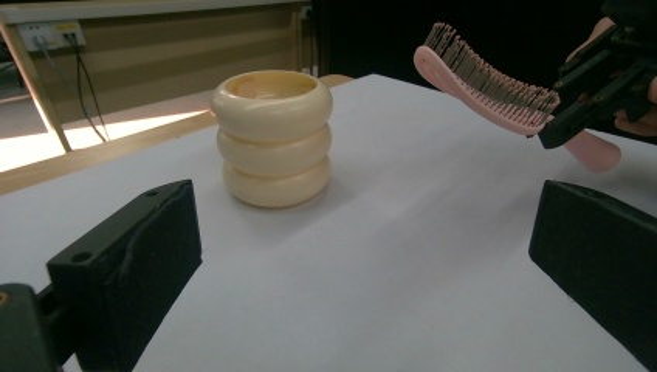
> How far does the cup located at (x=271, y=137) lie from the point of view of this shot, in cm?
It's about 26.0 cm away.
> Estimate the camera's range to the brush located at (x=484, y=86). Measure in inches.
9.9 in or so.
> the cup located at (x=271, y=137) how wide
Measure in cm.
My estimate is 9.7 cm.
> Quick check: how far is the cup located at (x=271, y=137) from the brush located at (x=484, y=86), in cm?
My estimate is 16.5 cm.
